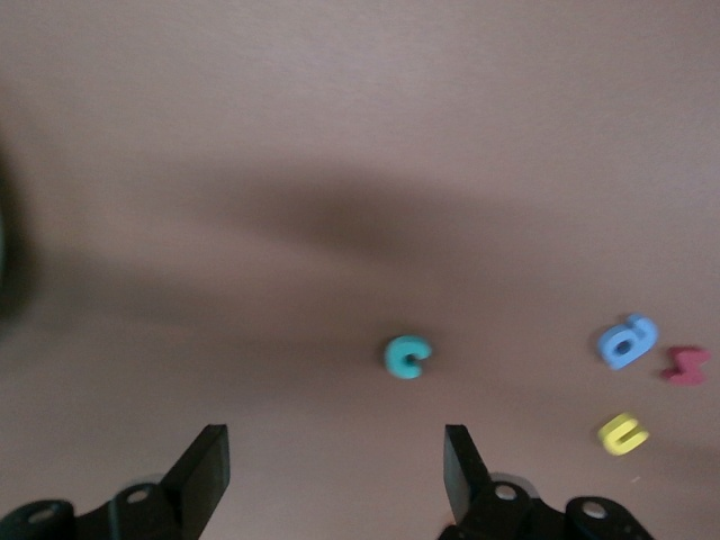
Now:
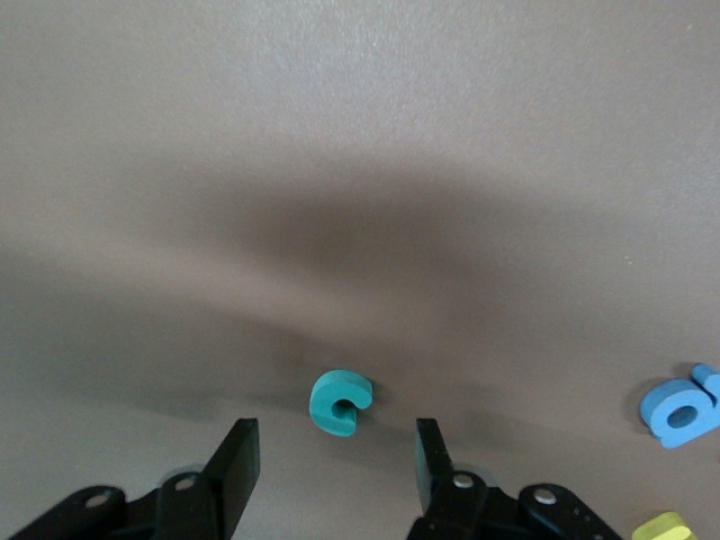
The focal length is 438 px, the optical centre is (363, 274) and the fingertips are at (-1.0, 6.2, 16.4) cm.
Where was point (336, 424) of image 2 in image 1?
[405, 370]
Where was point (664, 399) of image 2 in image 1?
[610, 338]
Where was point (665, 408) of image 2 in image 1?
[611, 344]
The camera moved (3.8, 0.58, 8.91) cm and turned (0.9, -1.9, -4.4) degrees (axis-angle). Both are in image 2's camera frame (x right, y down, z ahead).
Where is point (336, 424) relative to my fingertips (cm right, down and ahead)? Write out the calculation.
In image 1: (405, 370)
Lens distortion: small
Corrected for the turn = (405, 370) rotated by (-0.9, 1.9, 4.4) degrees = (412, 381)
Shift in x = 412 − 336 = 76 px
Pixels from centre = 412 − 363 = 49 px
Depth = (focal length × move right − pixels from centre × move ahead) ÷ shift = (438 × 3.8 − 49 × 8.91) ÷ 76 = (1664.4 − 436.59) ÷ 76 = 1227.81 ÷ 76 = 16.2 cm
Right of the camera = (x − centre x) × depth ÷ focal length = (336 − 363) × 16.2 ÷ 438 = -1.0 cm
Down from the camera = (y − centre y) × depth ÷ focal length = (424 − 274) × 16.2 ÷ 438 = 5.5 cm
From the fingertips = (right, down, depth) − fingertips = (-1.0, 5.5, 16.2) − (-1.0, 6.2, 16.4) = (0.0, -0.7, -0.2) cm
Between the fingers? yes
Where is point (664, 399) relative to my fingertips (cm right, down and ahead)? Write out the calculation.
In image 1: (610, 338)
Lens distortion: small
Corrected for the turn = (610, 338) rotated by (-0.9, 1.9, 4.4) degrees = (624, 366)
Shift in x = 624 − 664 = -40 px
Pixels from centre = 624 − 363 = 261 px
Depth = (focal length × move right − pixels from centre × move ahead) ÷ shift = (438 × 3.8 − 261 × 8.91) ÷ (-40) = (1664.4 − 2325.51) ÷ (-40) = -661.11 ÷ (-40) = 16.5 cm
Right of the camera ≈ 11.5 cm
Down from the camera ≈ 4.8 cm
From the fingertips = (right, down, depth) − fingertips = (11.5, 4.8, 16.5) − (-1.0, 6.2, 16.4) = (12.5, -1.4, 0.1) cm
Between the fingers? no
